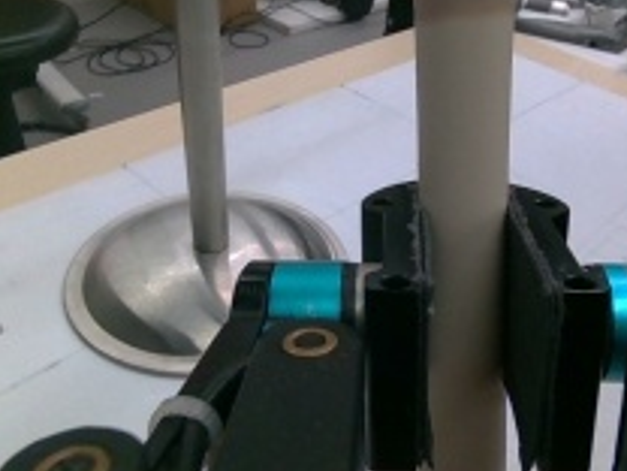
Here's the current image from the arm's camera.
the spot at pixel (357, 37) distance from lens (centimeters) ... 237
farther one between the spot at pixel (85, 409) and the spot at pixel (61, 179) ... spot at pixel (61, 179)
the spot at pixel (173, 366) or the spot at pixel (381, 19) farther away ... spot at pixel (381, 19)
